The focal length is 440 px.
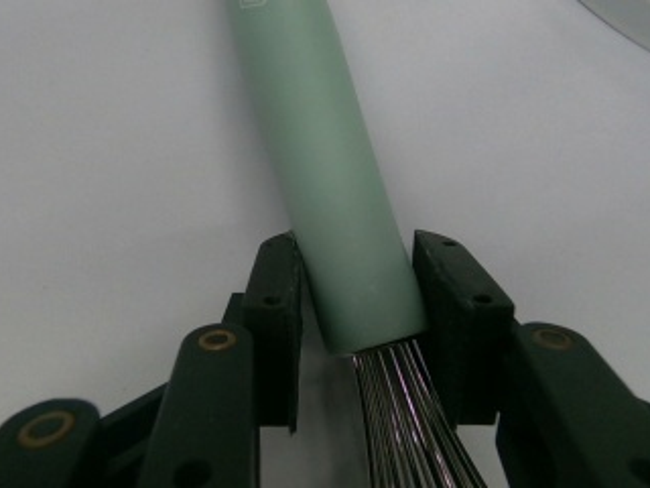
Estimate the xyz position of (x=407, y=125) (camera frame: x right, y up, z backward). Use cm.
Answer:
(2.2, 3.2, -12.1)

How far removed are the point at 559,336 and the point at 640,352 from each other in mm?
68

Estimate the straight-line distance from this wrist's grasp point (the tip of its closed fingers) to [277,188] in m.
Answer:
0.029

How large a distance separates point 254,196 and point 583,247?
8.8cm

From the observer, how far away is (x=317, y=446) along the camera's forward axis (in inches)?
4.19

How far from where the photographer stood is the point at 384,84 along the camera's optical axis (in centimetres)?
12.3

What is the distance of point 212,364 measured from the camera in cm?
6.1

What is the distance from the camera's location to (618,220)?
0.397ft

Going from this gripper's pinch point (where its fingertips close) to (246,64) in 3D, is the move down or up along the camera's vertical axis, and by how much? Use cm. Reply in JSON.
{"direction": "up", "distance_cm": 4.5}

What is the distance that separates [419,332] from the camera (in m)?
0.080

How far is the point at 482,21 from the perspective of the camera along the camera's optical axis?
0.420ft

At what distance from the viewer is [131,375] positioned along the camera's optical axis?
0.346 feet

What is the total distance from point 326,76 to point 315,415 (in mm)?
78

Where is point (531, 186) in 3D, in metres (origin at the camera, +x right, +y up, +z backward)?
(0.056, 0.016, -0.121)

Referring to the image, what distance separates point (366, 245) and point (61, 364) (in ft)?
0.266

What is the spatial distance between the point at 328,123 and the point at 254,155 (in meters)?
0.038

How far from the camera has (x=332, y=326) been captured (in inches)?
3.22

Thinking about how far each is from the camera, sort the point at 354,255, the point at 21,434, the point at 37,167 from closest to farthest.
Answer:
1. the point at 21,434
2. the point at 354,255
3. the point at 37,167

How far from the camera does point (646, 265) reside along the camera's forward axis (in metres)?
0.120

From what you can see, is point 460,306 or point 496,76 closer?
point 460,306

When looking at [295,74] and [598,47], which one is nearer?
[295,74]

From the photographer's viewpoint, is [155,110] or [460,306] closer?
[460,306]

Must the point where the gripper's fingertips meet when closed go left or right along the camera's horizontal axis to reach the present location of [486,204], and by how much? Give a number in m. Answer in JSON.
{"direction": "right", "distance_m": 0.037}

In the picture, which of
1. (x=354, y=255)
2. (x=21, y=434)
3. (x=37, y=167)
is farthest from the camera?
(x=37, y=167)

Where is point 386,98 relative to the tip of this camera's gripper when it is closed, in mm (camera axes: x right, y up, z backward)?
(11, 48, -8)

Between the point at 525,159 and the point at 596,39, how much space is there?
0.145 feet

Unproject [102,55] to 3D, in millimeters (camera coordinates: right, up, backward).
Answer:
(-61, 51, -118)
